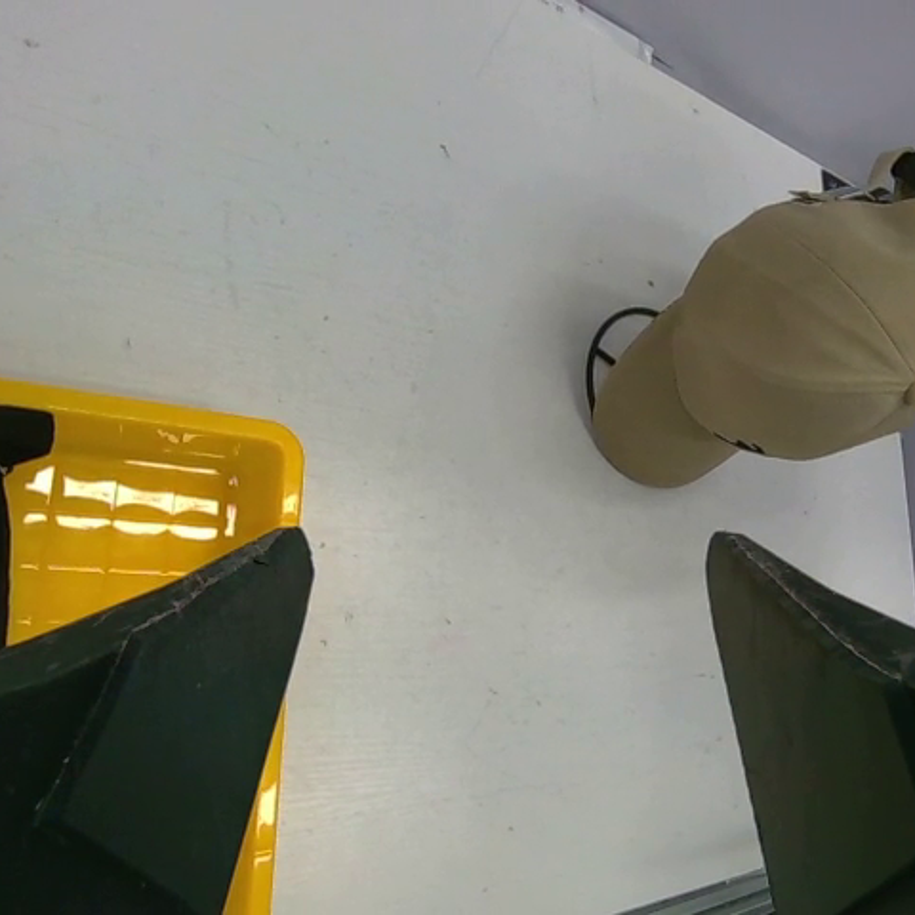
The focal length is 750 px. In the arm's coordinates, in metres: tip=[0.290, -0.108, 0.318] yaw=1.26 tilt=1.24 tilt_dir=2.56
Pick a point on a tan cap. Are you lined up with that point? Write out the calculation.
Tan cap: at (807, 342)
Spot straight below the gripper: (167, 616)
Gap right in the picture ≈ 0.265 m
Gap up in the picture ≈ 0.149 m
Picture right, in the arm's axes = (cos(yaw), sin(yaw)) = (cos(1.26), sin(1.26)) = (0.306, 0.952)
Picture up, in the arm's axes = (-sin(yaw), cos(yaw)) = (-0.952, 0.306)
Move = gap right × picture right + gap up × picture up = 0.265 × (0.306, 0.952) + 0.149 × (-0.952, 0.306) = (-0.061, 0.298) m
New position = tip + move = (0.290, -0.108) + (-0.061, 0.298) = (0.229, 0.190) m
Distance to move = √((-0.061)² + 0.298²) = 0.304 m
Lined up (within 0.02 m)? 0.304 ≥ 0.02, so no
